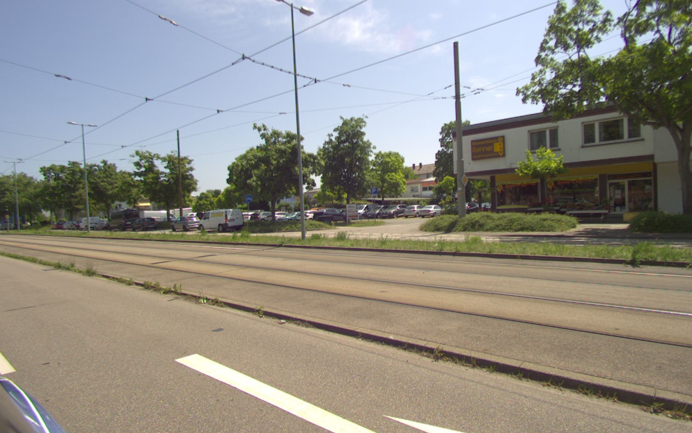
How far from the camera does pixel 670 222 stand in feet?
51.7

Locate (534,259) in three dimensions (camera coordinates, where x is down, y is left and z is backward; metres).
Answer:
(1.05, -4.70, -9.80)

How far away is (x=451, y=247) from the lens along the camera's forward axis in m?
11.9

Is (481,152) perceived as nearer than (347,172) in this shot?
Yes

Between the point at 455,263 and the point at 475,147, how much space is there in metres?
20.3

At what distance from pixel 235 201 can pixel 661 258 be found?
64923 mm

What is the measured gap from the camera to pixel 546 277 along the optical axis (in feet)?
25.3

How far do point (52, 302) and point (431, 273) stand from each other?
25.0ft

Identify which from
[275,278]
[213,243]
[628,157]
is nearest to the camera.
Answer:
[275,278]

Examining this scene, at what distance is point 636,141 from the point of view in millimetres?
22463

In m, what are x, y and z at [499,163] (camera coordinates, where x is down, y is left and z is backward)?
(-3.64, -10.80, -27.49)

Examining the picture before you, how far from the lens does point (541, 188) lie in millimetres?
27626

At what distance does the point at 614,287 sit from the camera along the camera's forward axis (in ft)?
21.5

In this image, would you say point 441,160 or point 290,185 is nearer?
point 290,185

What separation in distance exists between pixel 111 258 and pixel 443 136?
48853 millimetres

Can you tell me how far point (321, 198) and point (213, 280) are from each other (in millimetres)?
54586

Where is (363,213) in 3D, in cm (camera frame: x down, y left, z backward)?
(-45, -227, -5267)

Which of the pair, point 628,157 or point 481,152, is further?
point 481,152

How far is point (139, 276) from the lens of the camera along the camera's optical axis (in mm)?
10227

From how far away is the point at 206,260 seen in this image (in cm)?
1351

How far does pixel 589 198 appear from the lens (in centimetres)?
2606

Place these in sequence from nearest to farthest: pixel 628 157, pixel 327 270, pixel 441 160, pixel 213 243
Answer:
pixel 327 270 → pixel 213 243 → pixel 628 157 → pixel 441 160

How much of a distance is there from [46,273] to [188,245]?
27.1ft
